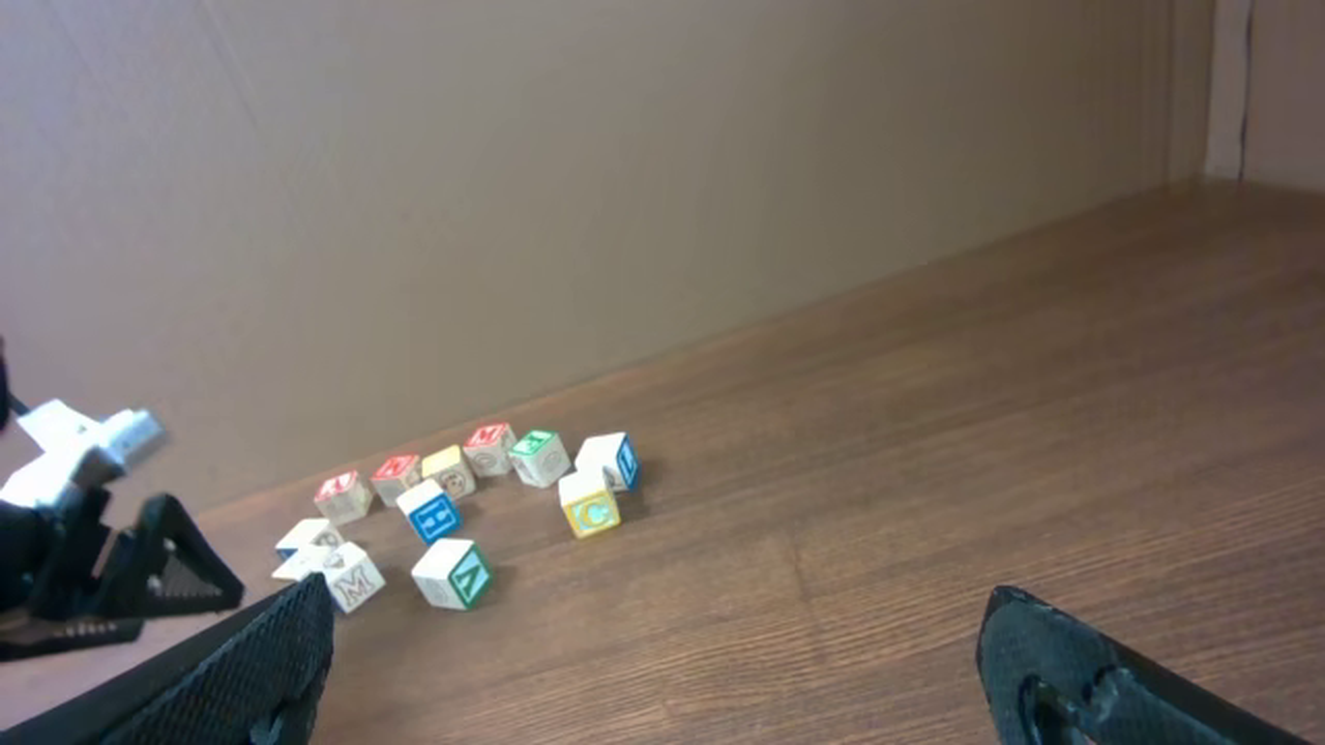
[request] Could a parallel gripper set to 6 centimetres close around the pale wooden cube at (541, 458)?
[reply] Yes
